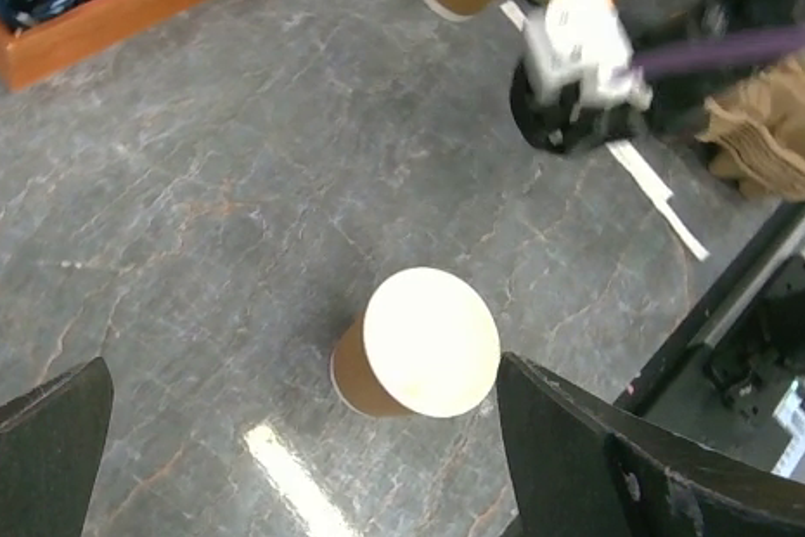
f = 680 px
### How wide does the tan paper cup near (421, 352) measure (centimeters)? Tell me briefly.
Probably around 9.6 cm.

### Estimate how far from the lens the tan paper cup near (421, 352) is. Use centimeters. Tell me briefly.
Close to 38.9 cm.

